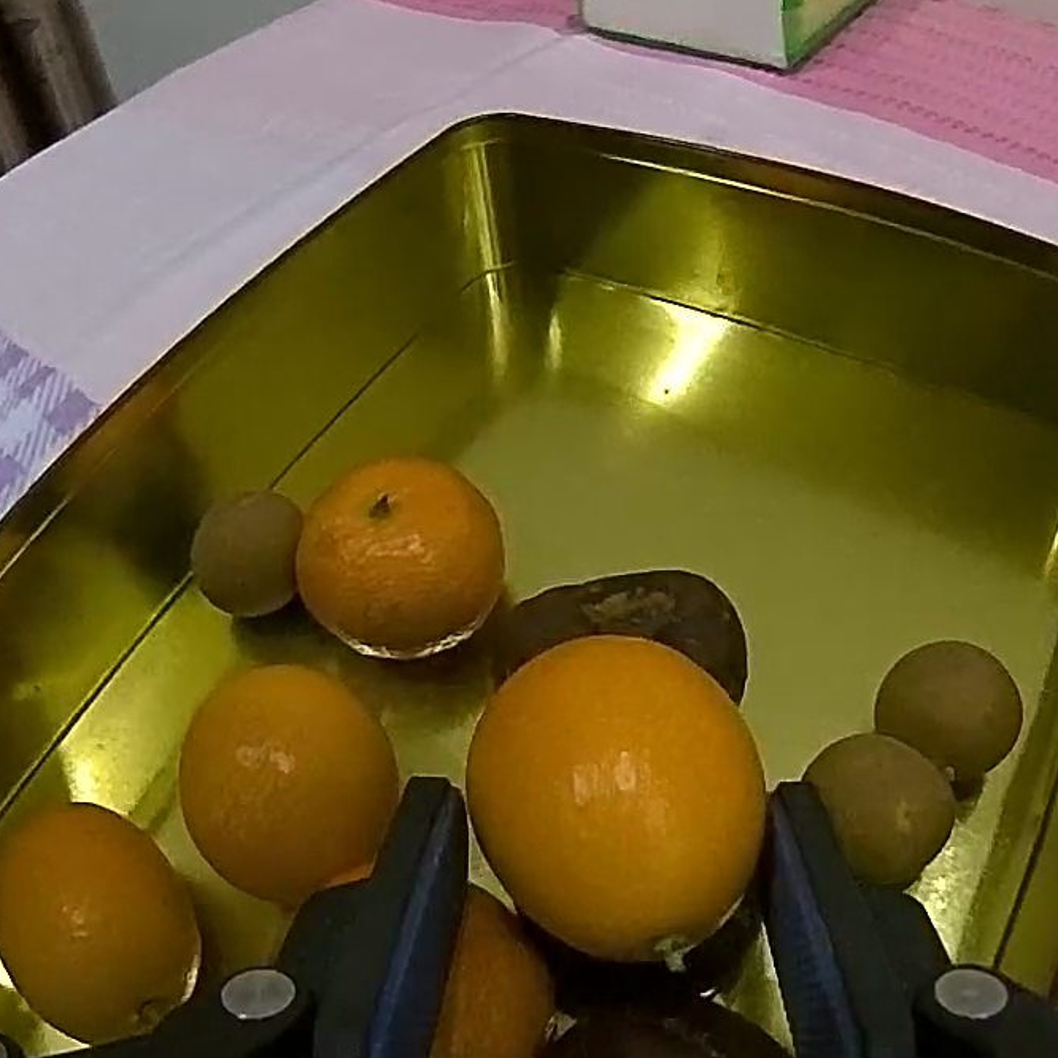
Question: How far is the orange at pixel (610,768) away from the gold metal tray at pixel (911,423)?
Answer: Best guess: 13.9 cm.

